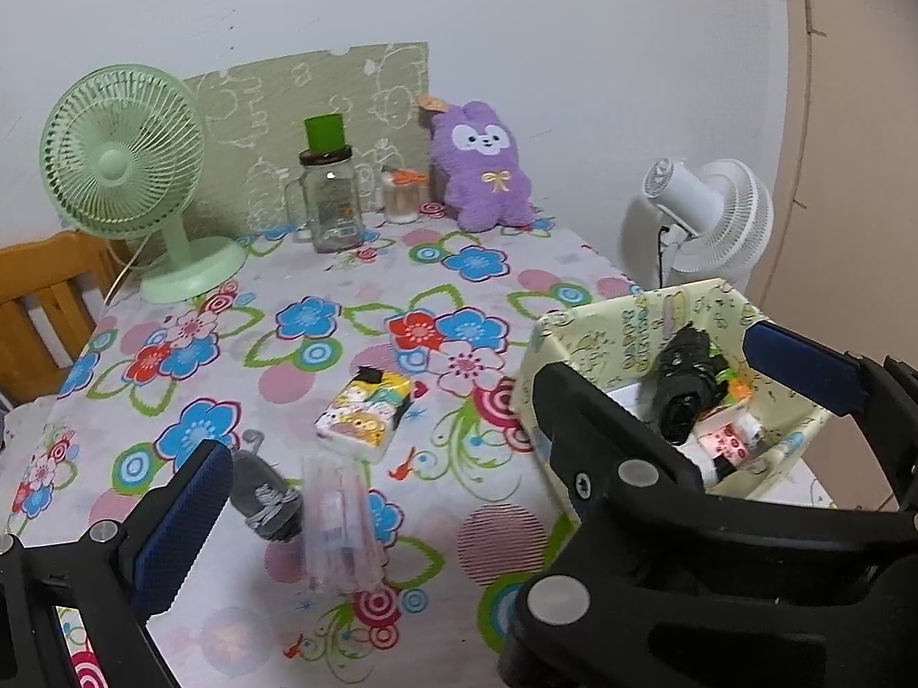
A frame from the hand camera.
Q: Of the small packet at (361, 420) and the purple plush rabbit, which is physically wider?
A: The purple plush rabbit
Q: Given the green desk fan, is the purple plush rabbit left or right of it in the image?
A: Right
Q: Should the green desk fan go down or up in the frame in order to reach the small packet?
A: Down
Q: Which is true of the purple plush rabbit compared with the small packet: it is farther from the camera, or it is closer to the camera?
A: Farther
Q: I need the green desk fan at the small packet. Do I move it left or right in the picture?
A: Right
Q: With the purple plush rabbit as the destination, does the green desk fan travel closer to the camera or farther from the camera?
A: Farther
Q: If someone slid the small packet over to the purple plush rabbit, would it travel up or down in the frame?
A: Up
